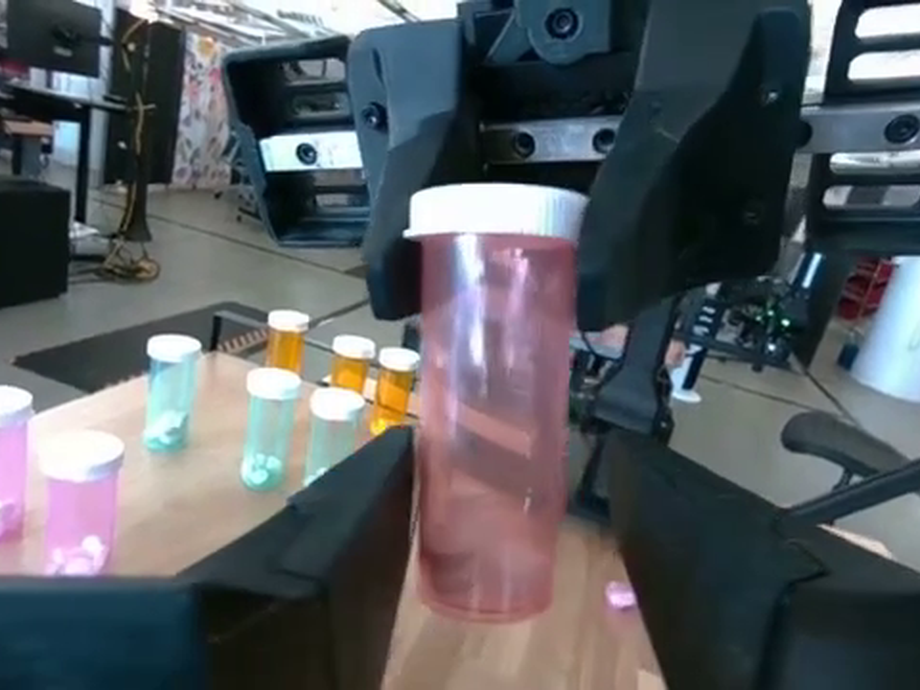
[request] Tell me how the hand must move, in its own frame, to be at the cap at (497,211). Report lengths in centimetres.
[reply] 0.5 centimeters left, 4.3 centimeters up and 0.0 centimeters back
